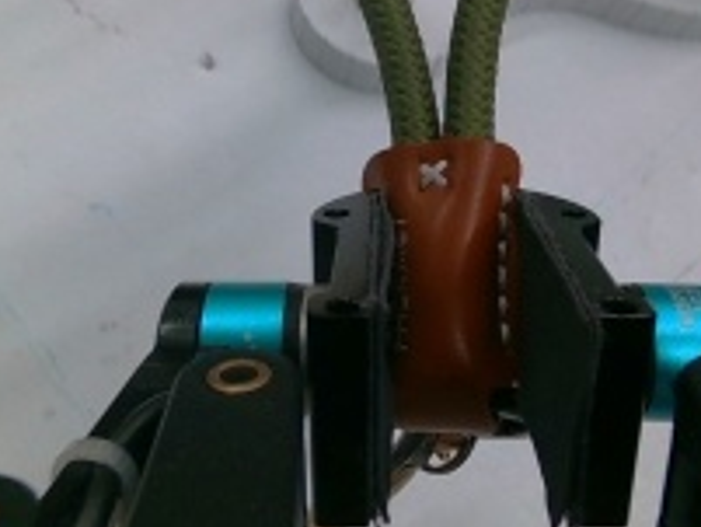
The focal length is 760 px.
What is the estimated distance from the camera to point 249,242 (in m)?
0.225

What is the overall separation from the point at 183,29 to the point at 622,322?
208mm

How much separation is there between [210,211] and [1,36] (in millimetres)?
87

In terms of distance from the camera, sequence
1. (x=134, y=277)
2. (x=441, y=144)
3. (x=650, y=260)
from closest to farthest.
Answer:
(x=441, y=144) < (x=134, y=277) < (x=650, y=260)

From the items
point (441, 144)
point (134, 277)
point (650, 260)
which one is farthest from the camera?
point (650, 260)

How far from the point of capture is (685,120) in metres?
0.263

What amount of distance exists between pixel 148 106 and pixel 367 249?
171 millimetres

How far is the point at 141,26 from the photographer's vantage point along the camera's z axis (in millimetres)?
243

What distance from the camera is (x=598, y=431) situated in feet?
0.243

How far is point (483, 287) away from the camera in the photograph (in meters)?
0.090

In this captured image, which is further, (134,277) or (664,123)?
(664,123)

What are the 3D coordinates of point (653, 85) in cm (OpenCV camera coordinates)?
(11.0, -6.4, 26.6)

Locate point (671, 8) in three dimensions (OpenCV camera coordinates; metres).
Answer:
(0.116, -0.092, 0.263)

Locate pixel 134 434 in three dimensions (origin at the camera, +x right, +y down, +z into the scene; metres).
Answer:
(-0.020, 0.016, 0.072)

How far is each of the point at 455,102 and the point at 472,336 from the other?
28 mm

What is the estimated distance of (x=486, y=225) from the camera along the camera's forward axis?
0.292 feet

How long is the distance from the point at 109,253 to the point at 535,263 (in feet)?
0.527

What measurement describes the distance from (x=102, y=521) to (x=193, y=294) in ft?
0.098

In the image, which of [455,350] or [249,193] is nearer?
[455,350]

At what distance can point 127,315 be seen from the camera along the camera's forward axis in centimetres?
21.4

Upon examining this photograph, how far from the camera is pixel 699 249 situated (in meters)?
0.247

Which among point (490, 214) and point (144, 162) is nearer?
point (490, 214)

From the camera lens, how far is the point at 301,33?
0.796 feet
